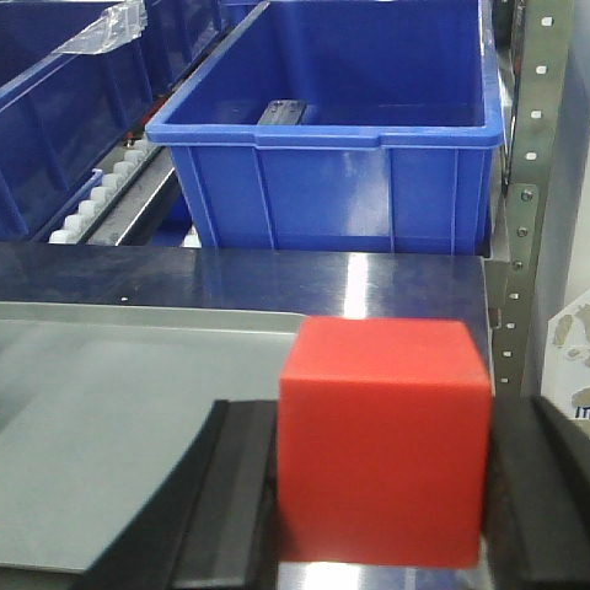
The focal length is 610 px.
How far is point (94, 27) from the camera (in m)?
0.818
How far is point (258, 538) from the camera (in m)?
0.089
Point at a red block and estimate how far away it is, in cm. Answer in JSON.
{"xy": [385, 411], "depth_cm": 9.2}
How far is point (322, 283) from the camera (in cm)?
61.2
